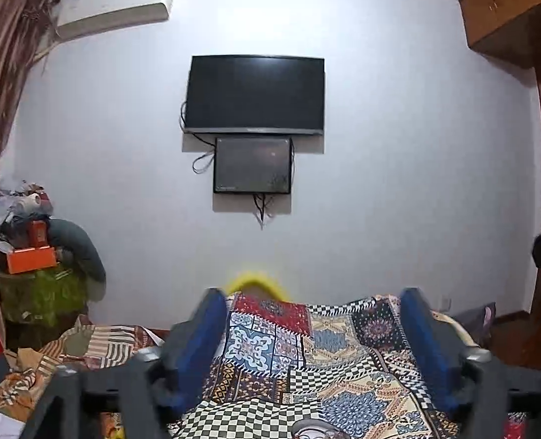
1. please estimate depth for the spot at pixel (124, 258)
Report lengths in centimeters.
160 cm
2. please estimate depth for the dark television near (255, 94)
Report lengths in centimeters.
148 cm
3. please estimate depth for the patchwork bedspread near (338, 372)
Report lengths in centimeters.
65 cm
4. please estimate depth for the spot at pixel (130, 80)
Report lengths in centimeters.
152 cm
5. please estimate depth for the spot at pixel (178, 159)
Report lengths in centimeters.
157 cm
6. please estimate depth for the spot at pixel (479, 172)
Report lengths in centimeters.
161 cm
